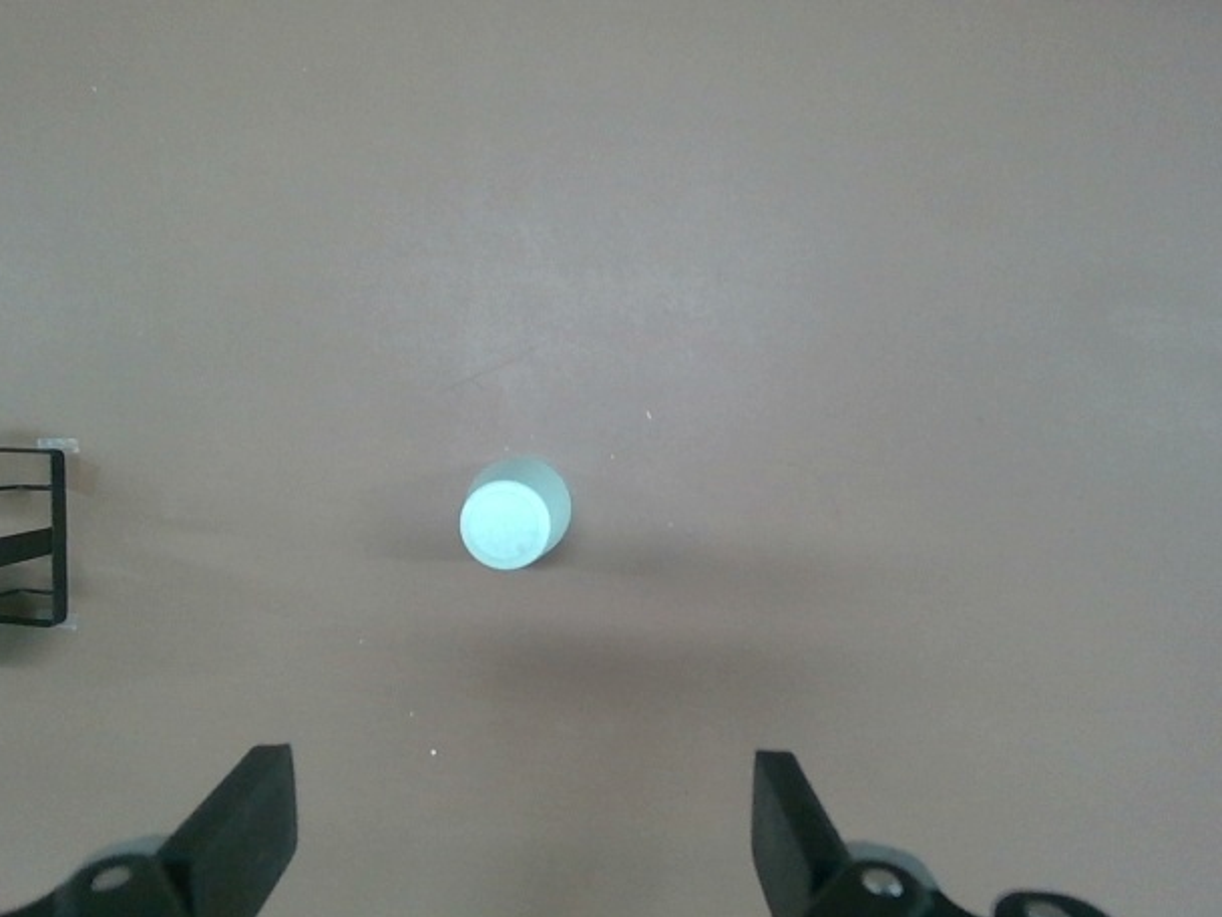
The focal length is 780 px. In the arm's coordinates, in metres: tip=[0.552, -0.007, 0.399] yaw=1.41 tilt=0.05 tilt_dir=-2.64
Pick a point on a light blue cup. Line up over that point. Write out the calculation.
Light blue cup: pixel (513, 521)
Spot straight below the gripper: (582, 526)
Gap right in the image ≈ -0.041 m
Gap up in the image ≈ 0.014 m
Image right, in the arm's axes = (cos(yaw), sin(yaw)) = (cos(1.41), sin(1.41)) = (0.160, 0.987)
Image up, in the arm's axes = (-sin(yaw), cos(yaw)) = (-0.987, 0.160)
Move = gap right × image right + gap up × image up = -0.041 × (0.160, 0.987) + 0.014 × (-0.987, 0.160) = (-0.020, -0.038) m
New position = tip + move = (0.552, -0.007) + (-0.020, -0.038) = (0.532, -0.045) m
Distance to move = √((-0.020)² + (-0.038)²) = 0.043 m
Lined up to begin with (within 0.02 m)? 0.043 ≥ 0.02, so no
